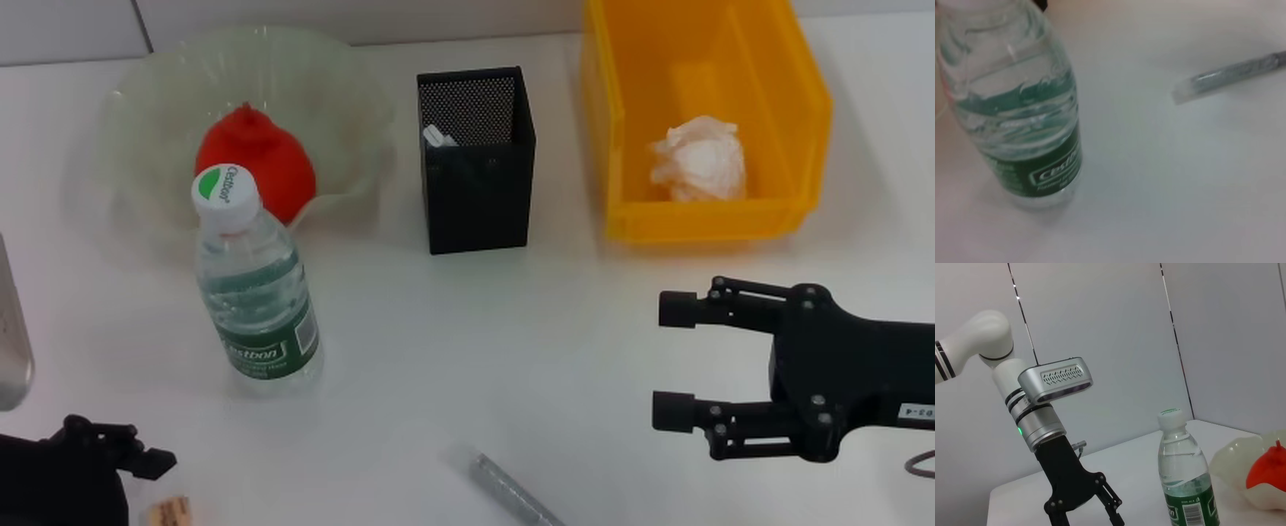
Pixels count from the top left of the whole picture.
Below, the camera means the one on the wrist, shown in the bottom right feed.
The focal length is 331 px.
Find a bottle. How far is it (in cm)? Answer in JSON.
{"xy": [1184, 483], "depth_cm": 39.1}
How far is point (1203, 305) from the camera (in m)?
0.811
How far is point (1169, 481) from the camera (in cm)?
39.9
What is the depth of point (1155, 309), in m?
0.948
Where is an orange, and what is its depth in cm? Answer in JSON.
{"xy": [1267, 468], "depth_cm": 47.1}
